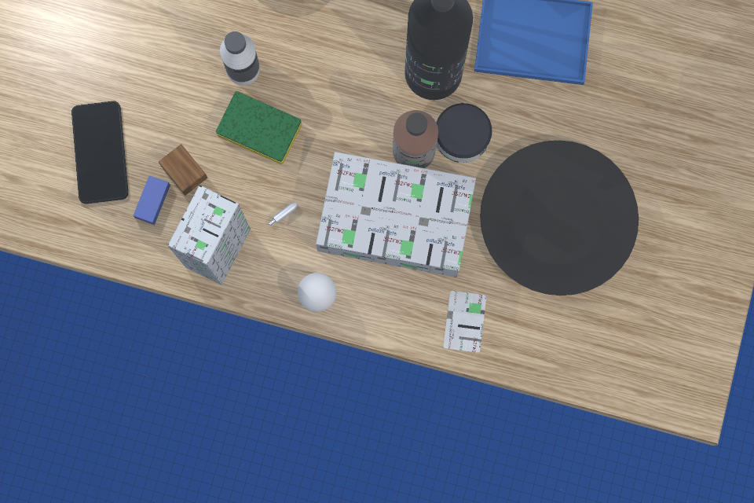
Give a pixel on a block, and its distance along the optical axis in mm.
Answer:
(183, 170), 1982 mm

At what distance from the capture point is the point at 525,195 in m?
2.00

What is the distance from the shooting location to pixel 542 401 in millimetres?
2585

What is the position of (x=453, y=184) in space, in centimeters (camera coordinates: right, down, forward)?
(11.1, -9.8, 194.6)

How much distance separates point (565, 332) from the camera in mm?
1966

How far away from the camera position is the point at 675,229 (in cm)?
199.4

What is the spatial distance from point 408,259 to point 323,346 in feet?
2.35

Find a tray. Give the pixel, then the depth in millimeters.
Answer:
(535, 39), 2045 millimeters

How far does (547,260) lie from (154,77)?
25.82 inches

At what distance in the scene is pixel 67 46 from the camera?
2.05 metres

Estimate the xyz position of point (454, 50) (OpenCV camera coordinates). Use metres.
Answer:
(0.105, -0.273, 1.822)

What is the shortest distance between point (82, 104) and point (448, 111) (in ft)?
1.81

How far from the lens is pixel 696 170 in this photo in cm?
201.1

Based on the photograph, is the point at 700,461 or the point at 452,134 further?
the point at 700,461

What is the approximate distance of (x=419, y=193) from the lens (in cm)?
194.4

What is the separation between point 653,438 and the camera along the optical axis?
8.437 ft

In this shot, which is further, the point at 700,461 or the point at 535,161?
the point at 700,461

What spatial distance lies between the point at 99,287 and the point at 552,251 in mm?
1032
